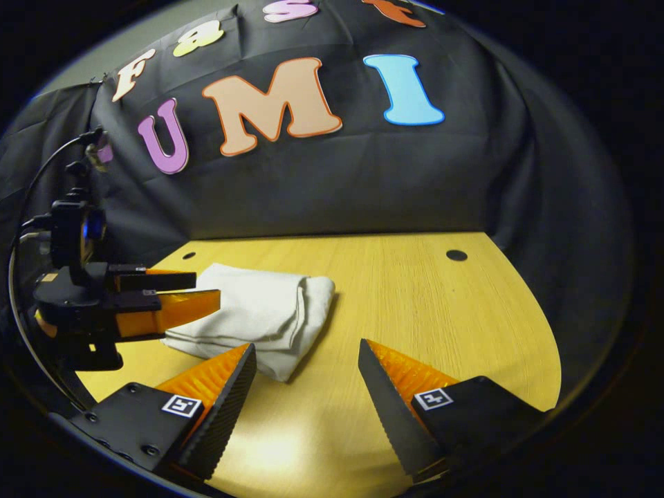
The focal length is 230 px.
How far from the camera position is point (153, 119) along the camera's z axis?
448 mm

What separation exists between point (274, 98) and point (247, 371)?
0.665 metres

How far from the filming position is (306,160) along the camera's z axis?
22.27 inches

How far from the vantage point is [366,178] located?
56.9 cm

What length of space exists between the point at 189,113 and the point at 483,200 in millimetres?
946

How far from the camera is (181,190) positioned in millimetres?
640

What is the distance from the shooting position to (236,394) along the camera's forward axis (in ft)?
0.280

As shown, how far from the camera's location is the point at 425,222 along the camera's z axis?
61.3 centimetres

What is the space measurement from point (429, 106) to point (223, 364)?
680 millimetres

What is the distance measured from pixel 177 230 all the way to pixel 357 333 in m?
0.861

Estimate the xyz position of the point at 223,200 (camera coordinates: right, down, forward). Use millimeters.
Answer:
(-359, -189, 659)

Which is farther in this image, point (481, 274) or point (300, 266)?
point (300, 266)

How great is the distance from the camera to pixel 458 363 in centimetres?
24.2

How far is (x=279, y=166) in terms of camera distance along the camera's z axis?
0.582m

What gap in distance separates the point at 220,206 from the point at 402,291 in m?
0.632

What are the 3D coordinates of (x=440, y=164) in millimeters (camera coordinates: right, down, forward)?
(300, -254, 506)

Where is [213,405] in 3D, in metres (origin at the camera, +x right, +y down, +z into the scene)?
(-0.049, 0.079, 0.063)

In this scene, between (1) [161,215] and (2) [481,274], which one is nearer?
(2) [481,274]

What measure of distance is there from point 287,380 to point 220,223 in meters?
0.654

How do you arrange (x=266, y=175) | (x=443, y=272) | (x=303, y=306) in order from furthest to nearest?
(x=266, y=175)
(x=443, y=272)
(x=303, y=306)

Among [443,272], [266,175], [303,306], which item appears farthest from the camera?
[266,175]

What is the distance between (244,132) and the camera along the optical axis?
1.708 feet

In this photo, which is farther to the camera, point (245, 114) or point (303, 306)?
point (245, 114)
